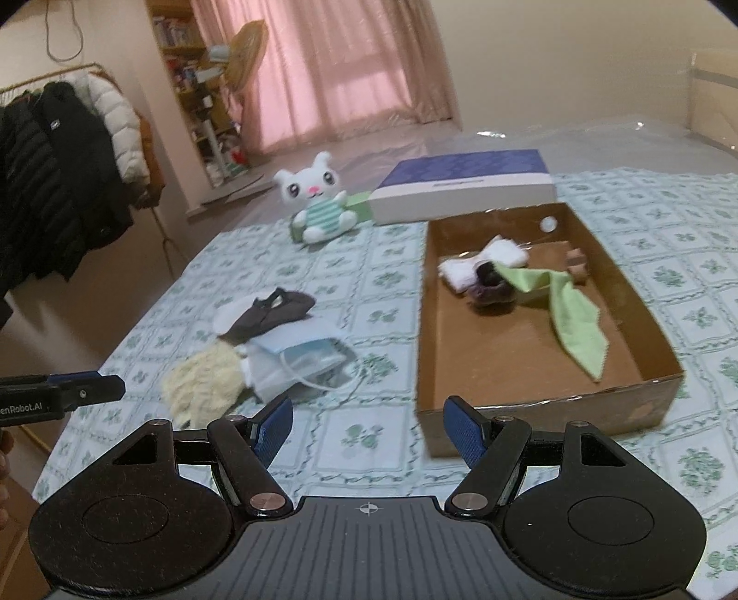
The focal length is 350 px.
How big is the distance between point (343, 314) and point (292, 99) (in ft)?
6.753

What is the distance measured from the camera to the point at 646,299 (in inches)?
12.46

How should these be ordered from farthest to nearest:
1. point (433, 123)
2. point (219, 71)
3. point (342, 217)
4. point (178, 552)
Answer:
point (433, 123) → point (219, 71) → point (342, 217) → point (178, 552)

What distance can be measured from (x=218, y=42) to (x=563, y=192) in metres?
2.373

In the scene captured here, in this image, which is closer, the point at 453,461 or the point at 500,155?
the point at 453,461

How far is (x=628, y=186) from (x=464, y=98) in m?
0.885

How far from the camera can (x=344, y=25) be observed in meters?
1.537

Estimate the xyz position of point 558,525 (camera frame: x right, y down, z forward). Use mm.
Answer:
(36, 39, 49)

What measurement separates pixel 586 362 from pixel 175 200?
1.946 meters

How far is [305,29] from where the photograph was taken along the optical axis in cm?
156.8

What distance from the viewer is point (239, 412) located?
0.366 meters

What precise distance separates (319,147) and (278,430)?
2161 millimetres

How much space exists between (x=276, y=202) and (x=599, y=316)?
950 mm

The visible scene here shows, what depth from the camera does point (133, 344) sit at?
56.3cm

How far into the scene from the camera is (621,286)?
0.930ft

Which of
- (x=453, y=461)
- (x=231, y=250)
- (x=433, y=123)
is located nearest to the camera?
(x=453, y=461)

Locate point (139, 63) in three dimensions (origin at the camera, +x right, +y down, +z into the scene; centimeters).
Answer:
(-122.1, -136.7, 115.2)

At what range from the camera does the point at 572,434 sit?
83 mm

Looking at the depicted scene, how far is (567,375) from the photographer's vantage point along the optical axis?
286 millimetres

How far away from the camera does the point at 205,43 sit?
1.618 metres

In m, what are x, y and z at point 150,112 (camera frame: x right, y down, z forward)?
(-1.129, -1.067, 1.293)

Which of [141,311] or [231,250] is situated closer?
[231,250]

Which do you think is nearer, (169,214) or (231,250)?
(231,250)
